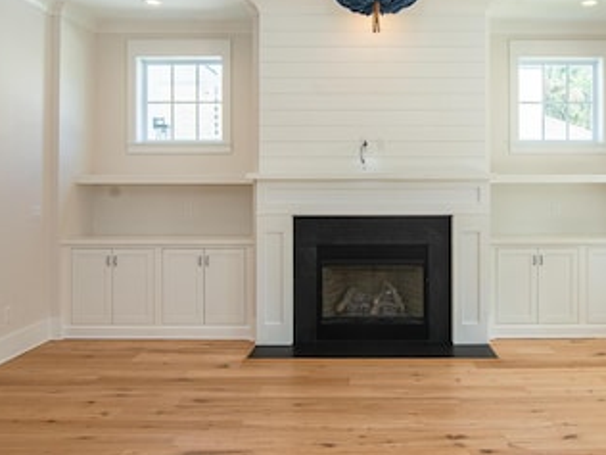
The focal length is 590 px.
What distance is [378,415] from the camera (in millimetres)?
3382

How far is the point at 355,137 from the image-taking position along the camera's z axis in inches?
187

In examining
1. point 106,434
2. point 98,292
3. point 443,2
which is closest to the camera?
point 106,434

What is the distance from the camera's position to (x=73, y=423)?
11.5 ft

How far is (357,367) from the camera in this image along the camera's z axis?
431 cm

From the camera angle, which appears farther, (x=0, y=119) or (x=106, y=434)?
(x=0, y=119)

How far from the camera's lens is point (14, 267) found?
479 centimetres

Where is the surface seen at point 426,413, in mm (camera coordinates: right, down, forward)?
(722, 1054, 3369)

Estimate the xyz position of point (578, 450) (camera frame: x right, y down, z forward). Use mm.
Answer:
(1359, 1088, 2813)

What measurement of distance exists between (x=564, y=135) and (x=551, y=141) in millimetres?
145

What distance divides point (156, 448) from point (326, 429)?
0.86 metres

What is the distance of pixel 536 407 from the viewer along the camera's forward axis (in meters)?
3.36

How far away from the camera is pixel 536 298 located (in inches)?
190

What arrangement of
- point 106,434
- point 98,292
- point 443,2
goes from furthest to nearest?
point 98,292, point 443,2, point 106,434

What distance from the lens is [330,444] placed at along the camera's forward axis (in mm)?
3043

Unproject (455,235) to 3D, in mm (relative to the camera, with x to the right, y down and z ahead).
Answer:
(1263, 58, 4688)

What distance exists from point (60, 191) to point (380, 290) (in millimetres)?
2811

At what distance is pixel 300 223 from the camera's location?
4.86m

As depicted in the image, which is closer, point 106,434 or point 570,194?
point 106,434

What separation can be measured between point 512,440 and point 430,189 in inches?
87.3

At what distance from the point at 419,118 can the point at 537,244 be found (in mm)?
1477

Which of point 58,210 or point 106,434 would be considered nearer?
point 106,434

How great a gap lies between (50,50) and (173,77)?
1.04 meters
